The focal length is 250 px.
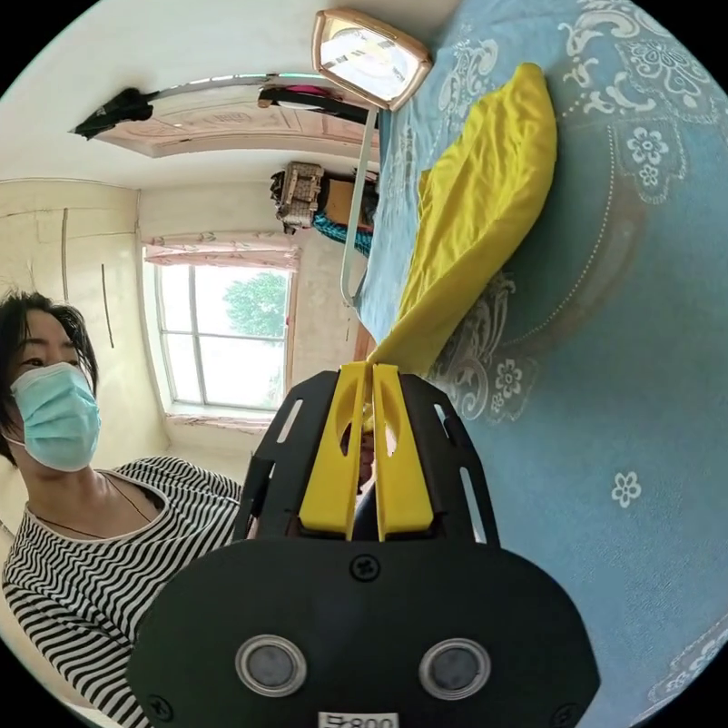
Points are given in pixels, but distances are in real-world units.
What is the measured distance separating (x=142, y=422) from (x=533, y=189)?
4.524 m

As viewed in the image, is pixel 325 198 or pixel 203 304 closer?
pixel 325 198

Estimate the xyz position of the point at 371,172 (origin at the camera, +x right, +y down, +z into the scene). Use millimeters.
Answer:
(62, -1671, 1862)

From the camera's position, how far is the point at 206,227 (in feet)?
8.267

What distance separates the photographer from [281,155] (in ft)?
5.493

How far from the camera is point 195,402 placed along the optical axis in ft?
12.333

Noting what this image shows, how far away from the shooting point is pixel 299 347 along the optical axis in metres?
3.405

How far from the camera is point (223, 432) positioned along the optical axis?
360.6 centimetres

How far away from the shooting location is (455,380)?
1.113 ft

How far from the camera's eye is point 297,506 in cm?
6.0

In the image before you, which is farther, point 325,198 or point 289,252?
point 289,252

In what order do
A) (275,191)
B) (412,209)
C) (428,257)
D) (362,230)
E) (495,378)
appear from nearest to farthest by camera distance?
(495,378), (428,257), (412,209), (275,191), (362,230)

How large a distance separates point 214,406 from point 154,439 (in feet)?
3.926

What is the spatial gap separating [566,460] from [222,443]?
14.716 ft

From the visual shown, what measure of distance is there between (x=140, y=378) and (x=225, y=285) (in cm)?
189.3

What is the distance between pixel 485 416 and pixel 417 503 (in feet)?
0.802

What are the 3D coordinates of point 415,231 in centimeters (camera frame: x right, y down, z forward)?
(11.8, -31.1, 54.3)

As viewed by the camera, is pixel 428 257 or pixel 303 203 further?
pixel 303 203

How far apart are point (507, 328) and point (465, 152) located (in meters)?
0.300

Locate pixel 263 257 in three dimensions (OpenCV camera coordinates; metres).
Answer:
(-1.206, -1.284, 2.784)

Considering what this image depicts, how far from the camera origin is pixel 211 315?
10.608 feet

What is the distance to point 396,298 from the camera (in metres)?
0.654

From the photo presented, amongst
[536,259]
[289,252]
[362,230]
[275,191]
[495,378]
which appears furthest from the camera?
[289,252]
